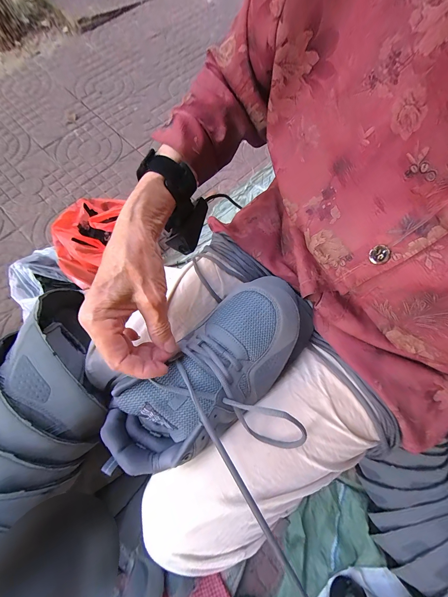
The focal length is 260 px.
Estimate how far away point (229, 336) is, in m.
0.24
